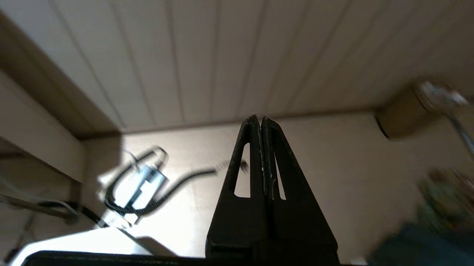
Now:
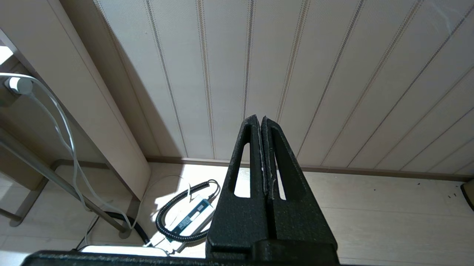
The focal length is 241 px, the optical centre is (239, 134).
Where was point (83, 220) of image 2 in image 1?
[14, 218]
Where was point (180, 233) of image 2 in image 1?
[133, 206]
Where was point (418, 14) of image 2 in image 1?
out of view
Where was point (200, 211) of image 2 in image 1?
[149, 180]
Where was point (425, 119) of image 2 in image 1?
[345, 61]
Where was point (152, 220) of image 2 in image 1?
[99, 198]
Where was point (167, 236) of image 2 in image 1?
[120, 212]
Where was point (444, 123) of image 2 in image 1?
[360, 63]
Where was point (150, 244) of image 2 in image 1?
[104, 223]
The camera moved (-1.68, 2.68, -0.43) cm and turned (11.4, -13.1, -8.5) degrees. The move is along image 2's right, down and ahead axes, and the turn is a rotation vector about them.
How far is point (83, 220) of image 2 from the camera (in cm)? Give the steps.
In image 1: (14, 218)
Lens distortion: small
Without the rotation = (14, 218) rotated by (-11.4, 13.1, 8.5) degrees = (77, 228)
Shift in y = 228 - 220 = 8 px, too small to triangulate
Estimated depth ≈ 96.8 cm
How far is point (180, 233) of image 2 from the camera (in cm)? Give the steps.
In image 1: (133, 206)
Lens distortion: small
Without the rotation = (133, 206) rotated by (-11.4, 13.1, 8.5) degrees = (176, 241)
Shift in y = 241 - 233 = 8 px, too small to triangulate
Estimated depth ≈ 91.9 cm
